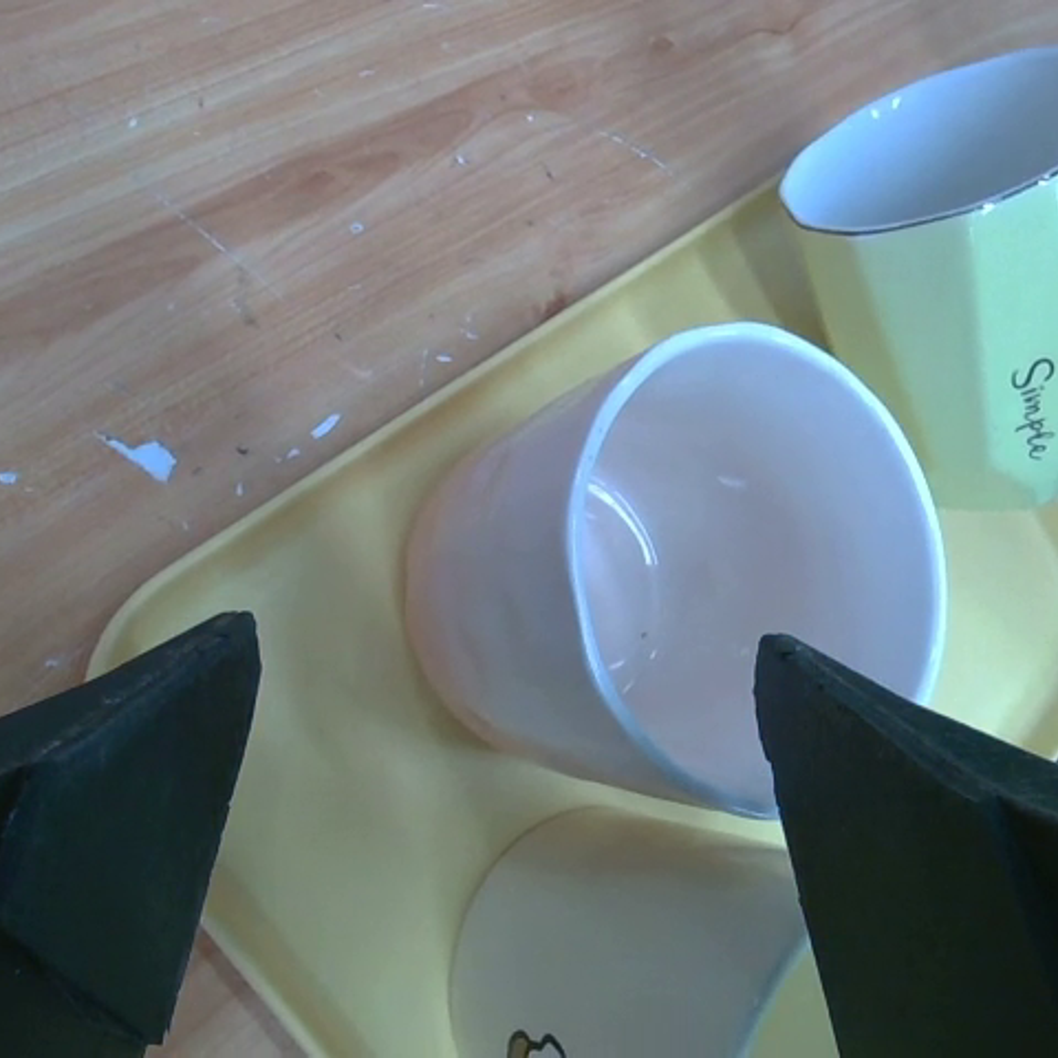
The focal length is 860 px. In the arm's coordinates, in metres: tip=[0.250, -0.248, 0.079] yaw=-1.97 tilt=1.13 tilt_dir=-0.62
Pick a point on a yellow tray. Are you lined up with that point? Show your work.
Yellow tray: at (373, 814)
Where the gripper would land if lowered vertically: (503, 644)
Error right in the image ≈ -0.001 m
Error up in the image ≈ -0.035 m
Image right, in the arm's axes = (cos(yaw), sin(yaw)) = (cos(-1.97), sin(-1.97)) = (-0.389, -0.921)
Image up, in the arm's axes = (-sin(yaw), cos(yaw)) = (0.921, -0.389)
Move = error right × image right + error up × image up = -0.001 × (-0.389, -0.921) + (-0.035) × (0.921, -0.389) = (-0.032, 0.015) m
New position = tip + move = (0.250, -0.248) + (-0.032, 0.015) = (0.218, -0.233) m
Length of the move = √((-0.032)² + 0.015²) = 0.035 m
Lined up (within 0.02 m)? 0.035 ≥ 0.02, so no
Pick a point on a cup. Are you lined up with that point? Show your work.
Cup: at (966, 214)
Where the gripper would land if lowered vertically: (503, 644)
Error right in the image ≈ 0.109 m
Error up in the image ≈ 0.105 m
Image right, in the arm's axes = (cos(yaw), sin(yaw)) = (cos(-1.97), sin(-1.97)) = (-0.389, -0.921)
Image up, in the arm's axes = (-sin(yaw), cos(yaw)) = (0.921, -0.389)
Move = error right × image right + error up × image up = 0.109 × (-0.389, -0.921) + 0.105 × (0.921, -0.389) = (0.054, -0.141) m
New position = tip + move = (0.250, -0.248) + (0.054, -0.141) = (0.304, -0.389) m
Length of the move = √(0.054² + (-0.141)²) = 0.151 m
Lined up (within 0.02 m)? 0.151 ≥ 0.02, so no
